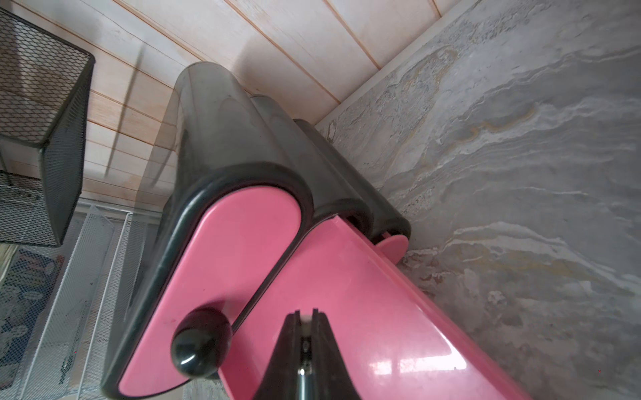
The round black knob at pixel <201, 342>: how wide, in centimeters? The real width of the round black knob at pixel <201, 342> is roughly 2.9cm.
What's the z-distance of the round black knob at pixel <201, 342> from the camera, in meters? The distance from the camera to the round black knob at pixel <201, 342> is 0.115m.
